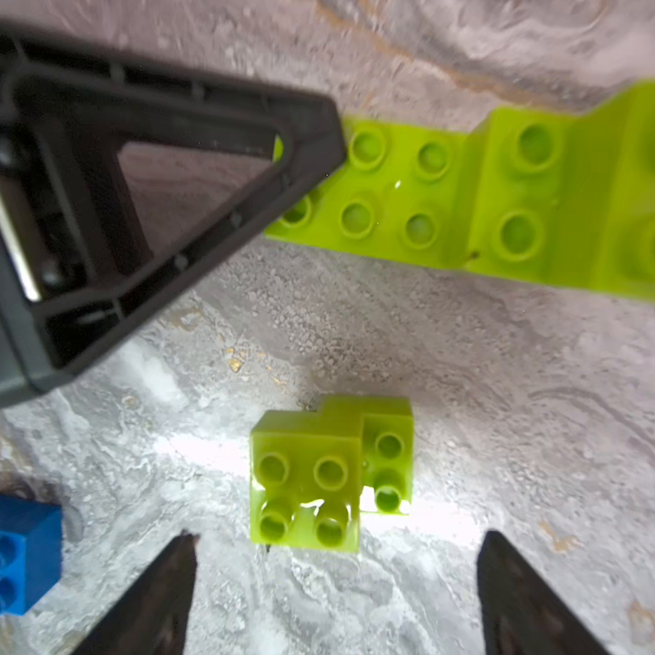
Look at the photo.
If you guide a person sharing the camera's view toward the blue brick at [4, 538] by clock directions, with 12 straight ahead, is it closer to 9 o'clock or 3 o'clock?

9 o'clock

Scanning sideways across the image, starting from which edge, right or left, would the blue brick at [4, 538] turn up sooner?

left

